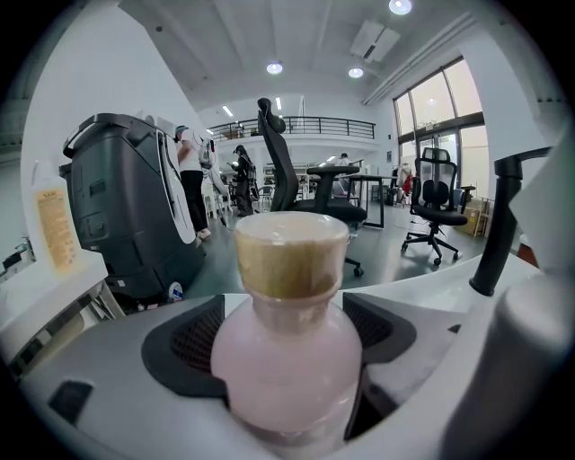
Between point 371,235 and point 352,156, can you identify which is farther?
point 352,156

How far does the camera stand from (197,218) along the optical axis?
1531 millimetres

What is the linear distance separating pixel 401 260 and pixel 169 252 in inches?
69.00

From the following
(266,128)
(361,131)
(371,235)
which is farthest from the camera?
(361,131)

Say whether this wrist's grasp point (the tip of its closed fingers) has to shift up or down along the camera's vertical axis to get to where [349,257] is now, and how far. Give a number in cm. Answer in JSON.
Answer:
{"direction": "down", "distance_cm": 18.9}

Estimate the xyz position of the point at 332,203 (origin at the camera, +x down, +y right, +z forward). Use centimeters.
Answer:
(-15.8, 27.8, 77.7)

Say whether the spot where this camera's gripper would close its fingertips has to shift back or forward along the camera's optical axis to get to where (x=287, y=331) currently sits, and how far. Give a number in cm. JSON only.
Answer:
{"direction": "back", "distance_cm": 5.0}

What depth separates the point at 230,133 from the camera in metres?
4.723

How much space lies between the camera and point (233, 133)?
485.9 centimetres

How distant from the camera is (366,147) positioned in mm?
4752

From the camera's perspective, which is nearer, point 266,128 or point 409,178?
point 266,128

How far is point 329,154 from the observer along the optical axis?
5633 mm

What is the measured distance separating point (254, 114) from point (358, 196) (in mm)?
6525

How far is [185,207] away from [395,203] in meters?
5.880

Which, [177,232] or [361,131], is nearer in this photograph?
[177,232]

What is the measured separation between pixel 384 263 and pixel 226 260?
1384 mm

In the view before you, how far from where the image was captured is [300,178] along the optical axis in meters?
5.729

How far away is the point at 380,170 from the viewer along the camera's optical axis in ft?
15.350

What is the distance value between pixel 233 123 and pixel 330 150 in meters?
4.274

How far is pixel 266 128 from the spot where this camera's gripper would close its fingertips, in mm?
781

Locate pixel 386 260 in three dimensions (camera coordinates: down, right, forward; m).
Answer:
(0.271, 0.880, 1.018)

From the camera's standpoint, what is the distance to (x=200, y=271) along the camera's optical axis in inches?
38.68

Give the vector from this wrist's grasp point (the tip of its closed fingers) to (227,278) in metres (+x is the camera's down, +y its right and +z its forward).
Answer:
(0.301, -0.435, 0.817)

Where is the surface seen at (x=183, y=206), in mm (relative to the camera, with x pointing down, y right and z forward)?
(-171, -732, 837)

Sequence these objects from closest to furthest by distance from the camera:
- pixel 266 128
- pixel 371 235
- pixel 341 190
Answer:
pixel 266 128
pixel 371 235
pixel 341 190

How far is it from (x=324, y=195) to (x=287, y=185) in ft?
0.680

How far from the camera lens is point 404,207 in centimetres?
384.0
